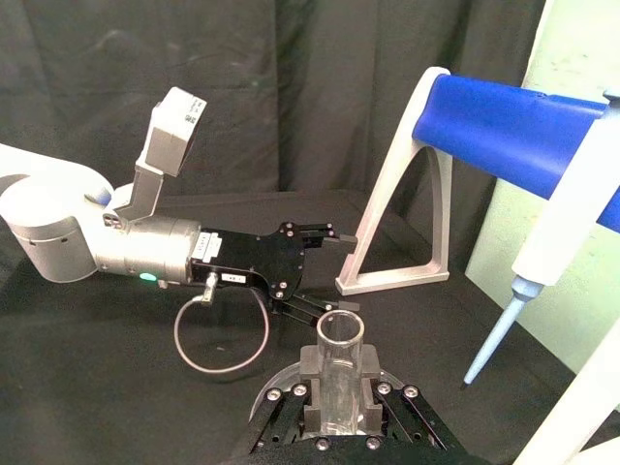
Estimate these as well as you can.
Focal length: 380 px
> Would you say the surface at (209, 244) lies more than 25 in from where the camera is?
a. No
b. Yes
a
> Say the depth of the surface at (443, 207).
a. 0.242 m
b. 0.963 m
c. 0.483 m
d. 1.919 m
c
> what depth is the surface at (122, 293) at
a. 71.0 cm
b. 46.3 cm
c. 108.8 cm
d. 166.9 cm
b
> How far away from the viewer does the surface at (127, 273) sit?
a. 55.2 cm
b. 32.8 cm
b
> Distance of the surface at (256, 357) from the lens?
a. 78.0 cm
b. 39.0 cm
b
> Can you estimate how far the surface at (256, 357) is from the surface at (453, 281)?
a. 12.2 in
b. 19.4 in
a
